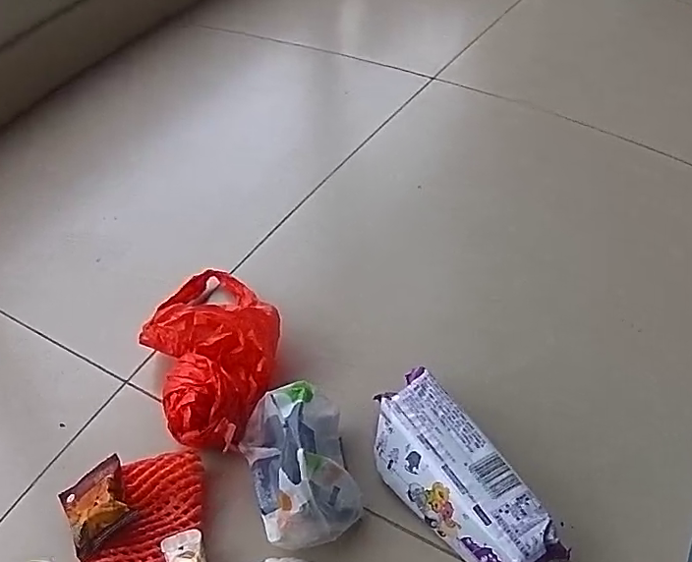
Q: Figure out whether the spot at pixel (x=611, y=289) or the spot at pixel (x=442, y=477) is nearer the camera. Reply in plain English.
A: Comparing the spot at pixel (x=442, y=477) and the spot at pixel (x=611, y=289), the smaller distance from the camera belongs to the spot at pixel (x=442, y=477).
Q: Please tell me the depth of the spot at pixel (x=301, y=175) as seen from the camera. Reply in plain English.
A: The camera sees the spot at pixel (x=301, y=175) at a depth of 80.2 centimeters.
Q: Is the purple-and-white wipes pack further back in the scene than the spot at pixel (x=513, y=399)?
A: nope
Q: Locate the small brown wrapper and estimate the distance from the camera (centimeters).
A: (x=99, y=508), 47.3 centimeters
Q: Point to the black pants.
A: I can't spot any black pants.
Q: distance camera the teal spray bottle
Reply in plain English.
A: I can't find the teal spray bottle in this picture.
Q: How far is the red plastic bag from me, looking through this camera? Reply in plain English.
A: Along the camera's viewing axis, the red plastic bag is 57.0 centimeters out.
